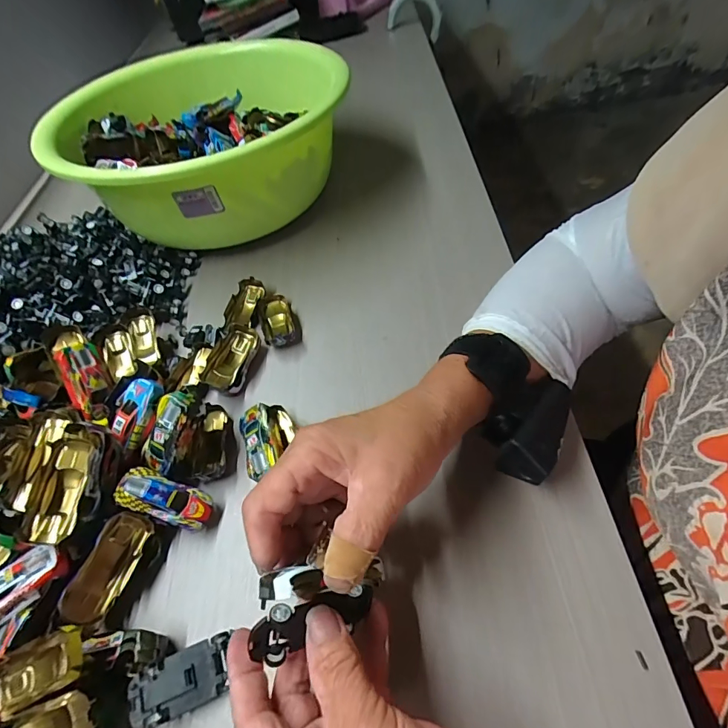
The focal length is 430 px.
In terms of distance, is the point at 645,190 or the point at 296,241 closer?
the point at 645,190

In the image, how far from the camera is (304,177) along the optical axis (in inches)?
17.83

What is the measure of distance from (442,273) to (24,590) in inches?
16.37

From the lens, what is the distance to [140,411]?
309mm

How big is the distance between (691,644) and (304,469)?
0.852 ft

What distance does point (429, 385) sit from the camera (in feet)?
0.819

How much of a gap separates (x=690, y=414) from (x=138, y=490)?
0.336 m

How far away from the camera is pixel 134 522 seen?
0.289 meters

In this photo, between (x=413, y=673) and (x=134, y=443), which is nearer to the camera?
(x=413, y=673)

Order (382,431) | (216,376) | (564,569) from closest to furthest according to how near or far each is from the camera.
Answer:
1. (382,431)
2. (564,569)
3. (216,376)

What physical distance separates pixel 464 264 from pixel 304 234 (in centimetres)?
18.3

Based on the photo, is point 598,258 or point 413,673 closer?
point 413,673

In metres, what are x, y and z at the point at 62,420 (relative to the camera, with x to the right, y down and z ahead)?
(-0.214, 0.040, 0.302)

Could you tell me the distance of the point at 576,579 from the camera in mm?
251

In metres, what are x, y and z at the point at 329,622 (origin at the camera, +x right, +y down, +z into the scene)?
(-0.017, 0.123, 0.204)

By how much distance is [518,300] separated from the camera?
0.294m

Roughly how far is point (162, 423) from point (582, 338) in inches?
11.80

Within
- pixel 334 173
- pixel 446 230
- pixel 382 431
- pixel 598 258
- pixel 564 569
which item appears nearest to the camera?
pixel 382 431

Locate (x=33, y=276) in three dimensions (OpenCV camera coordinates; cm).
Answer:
(-31.2, -8.3, 40.3)

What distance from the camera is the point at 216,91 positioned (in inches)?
23.39

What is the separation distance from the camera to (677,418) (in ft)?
0.773

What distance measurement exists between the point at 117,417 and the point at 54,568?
10.0 centimetres

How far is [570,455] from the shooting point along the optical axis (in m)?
0.286
